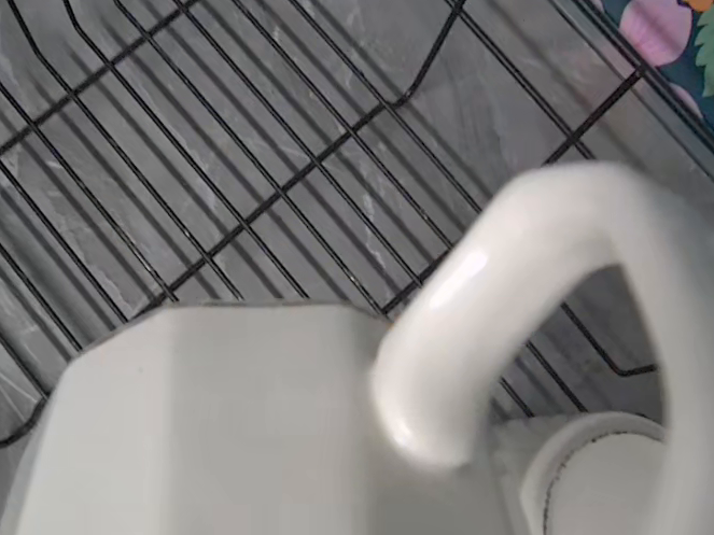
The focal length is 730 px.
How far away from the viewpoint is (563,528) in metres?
0.273

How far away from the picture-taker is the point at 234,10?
0.427m

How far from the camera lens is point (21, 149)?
1.242ft

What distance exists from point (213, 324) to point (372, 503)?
0.108ft

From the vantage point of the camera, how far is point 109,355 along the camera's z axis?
93 millimetres

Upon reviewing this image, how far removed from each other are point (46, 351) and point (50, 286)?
32 mm

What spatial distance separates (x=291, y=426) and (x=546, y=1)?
446 millimetres

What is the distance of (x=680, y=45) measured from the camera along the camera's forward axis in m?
0.477

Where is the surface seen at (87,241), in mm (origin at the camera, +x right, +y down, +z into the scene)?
(-144, -12, 373)

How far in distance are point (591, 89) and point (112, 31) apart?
28.2 cm

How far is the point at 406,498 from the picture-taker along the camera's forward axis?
77 mm

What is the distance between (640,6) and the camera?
481 mm

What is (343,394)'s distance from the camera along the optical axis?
8.6 centimetres

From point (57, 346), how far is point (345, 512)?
322 millimetres

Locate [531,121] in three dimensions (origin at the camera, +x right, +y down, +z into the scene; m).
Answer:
(0.097, -0.077, 0.447)

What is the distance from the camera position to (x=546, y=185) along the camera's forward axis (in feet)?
0.267

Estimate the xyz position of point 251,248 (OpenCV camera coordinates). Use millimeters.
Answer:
(-58, -9, 391)

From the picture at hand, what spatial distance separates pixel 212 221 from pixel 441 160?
133 millimetres
